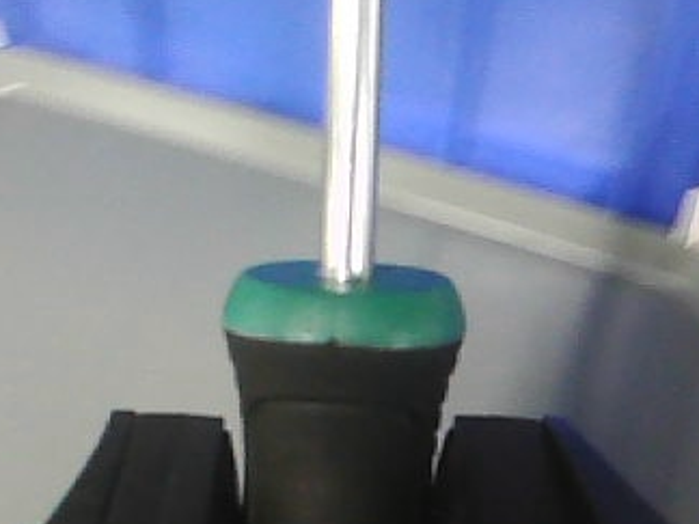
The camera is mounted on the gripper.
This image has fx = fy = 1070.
If you measured from the camera, would the surface at 188,33 or the surface at 223,406 be closer?
The surface at 223,406

How far away does the surface at 512,186 sit from the point where this was shot? No need to be exact.
42 cm

camera-to-surface at 385,149 minus camera-to-surface at 579,24? No need to be exact.
7 cm

